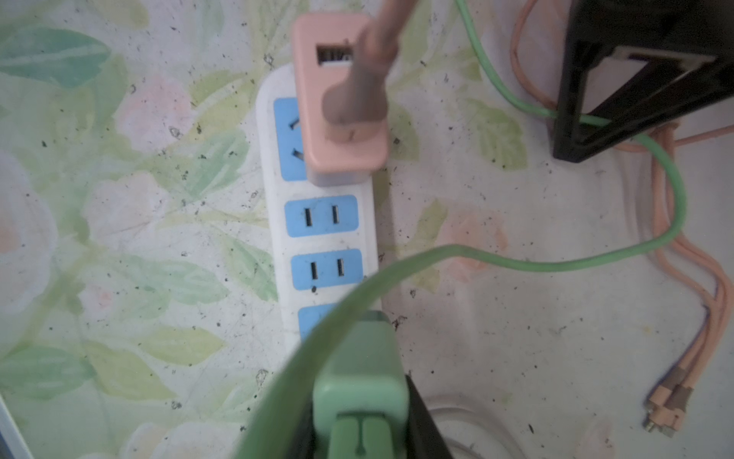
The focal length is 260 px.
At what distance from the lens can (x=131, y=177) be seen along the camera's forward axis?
0.136m

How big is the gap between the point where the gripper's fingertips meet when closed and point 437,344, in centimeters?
8.9

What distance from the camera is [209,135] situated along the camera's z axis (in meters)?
0.138

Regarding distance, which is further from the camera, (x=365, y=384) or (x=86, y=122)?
(x=86, y=122)

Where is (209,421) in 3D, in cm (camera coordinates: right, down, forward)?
(-9.1, 10.1, 15.5)

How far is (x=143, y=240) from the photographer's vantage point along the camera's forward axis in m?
0.140

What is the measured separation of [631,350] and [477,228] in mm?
150

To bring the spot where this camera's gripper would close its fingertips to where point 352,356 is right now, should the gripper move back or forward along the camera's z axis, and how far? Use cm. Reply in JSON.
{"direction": "back", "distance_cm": 1.7}

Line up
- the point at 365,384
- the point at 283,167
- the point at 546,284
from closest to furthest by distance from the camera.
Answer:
the point at 365,384
the point at 283,167
the point at 546,284

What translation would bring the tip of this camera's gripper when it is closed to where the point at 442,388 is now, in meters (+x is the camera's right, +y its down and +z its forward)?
(0.056, 0.040, 0.076)

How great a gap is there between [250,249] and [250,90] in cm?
8.1

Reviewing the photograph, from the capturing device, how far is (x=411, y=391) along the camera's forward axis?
80 mm

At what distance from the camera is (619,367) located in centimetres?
18.6

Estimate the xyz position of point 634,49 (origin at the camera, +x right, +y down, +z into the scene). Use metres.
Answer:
(0.097, -0.064, 0.091)

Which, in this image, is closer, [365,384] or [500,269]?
[365,384]

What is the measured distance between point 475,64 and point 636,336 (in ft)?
0.691

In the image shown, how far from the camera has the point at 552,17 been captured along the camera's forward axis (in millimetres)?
153

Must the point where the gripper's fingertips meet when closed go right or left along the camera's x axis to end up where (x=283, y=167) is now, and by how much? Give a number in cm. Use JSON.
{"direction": "left", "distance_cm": 3.4}

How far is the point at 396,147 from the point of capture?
0.493 feet

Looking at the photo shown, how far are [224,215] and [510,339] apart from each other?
0.195 m

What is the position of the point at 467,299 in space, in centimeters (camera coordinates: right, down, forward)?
(6.9, 3.4, 16.6)

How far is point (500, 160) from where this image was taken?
0.158m

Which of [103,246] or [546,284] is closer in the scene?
[103,246]

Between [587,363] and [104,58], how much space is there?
339mm

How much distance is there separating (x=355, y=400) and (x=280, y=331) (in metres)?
0.099

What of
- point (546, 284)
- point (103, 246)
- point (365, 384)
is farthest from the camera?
point (546, 284)

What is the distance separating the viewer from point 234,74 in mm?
136
